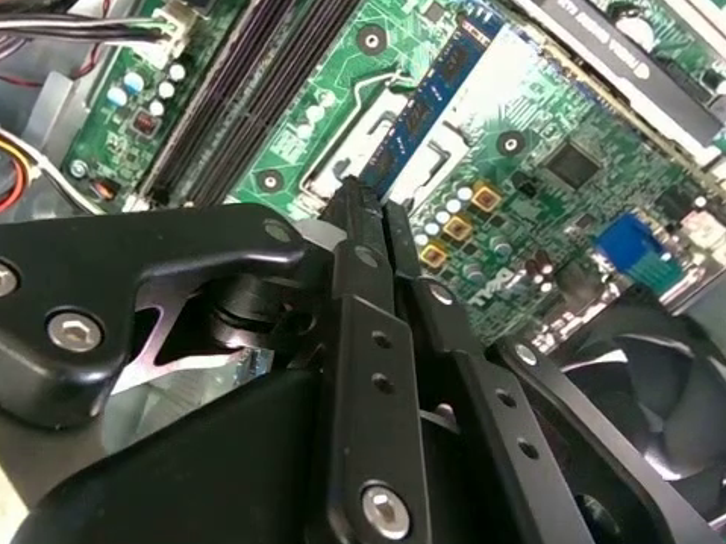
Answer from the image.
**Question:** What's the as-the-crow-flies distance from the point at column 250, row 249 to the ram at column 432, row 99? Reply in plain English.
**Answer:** Around 0.092 metres, point to point.

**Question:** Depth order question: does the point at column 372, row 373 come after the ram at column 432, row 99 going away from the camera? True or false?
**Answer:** false

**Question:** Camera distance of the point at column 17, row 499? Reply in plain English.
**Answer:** The depth is 0.063 metres.

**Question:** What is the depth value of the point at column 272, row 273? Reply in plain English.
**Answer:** It's about 0.114 metres away.

